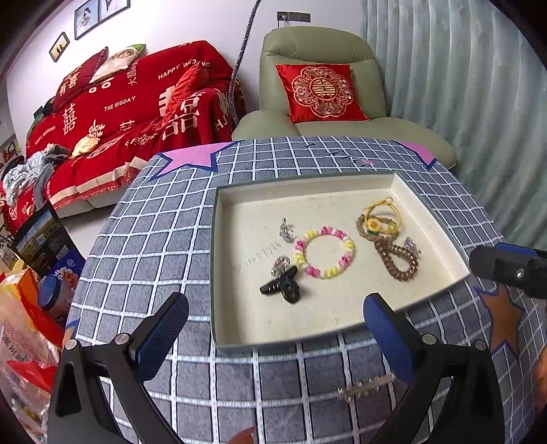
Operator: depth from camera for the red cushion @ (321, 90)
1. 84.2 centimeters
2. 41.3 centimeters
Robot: 1
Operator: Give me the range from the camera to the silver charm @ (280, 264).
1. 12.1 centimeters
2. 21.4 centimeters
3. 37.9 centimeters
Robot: 2
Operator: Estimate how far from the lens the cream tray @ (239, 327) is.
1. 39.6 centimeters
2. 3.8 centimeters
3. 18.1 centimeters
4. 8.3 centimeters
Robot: 3
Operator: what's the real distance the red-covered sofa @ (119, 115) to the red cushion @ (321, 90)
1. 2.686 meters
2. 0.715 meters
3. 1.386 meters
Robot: 3
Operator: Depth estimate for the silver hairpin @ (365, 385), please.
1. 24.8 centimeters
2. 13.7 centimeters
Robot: 2
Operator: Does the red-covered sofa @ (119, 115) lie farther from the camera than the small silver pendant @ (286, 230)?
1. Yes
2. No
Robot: 1
